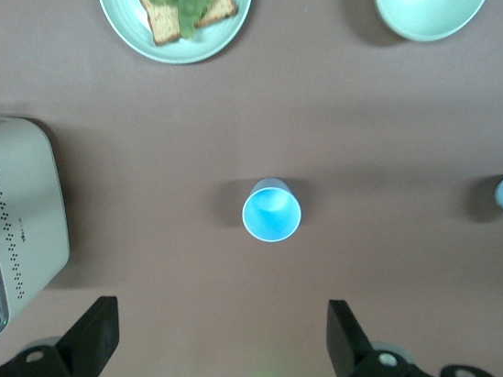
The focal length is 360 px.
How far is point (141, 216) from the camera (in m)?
0.564
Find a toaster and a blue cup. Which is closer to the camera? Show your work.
Toaster: at (9, 247), depth: about 41.8 cm
Blue cup: at (272, 212), depth: about 54.7 cm
Depths: 41.8 < 54.7
Answer: toaster
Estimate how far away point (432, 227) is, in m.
0.562
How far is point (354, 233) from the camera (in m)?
0.567
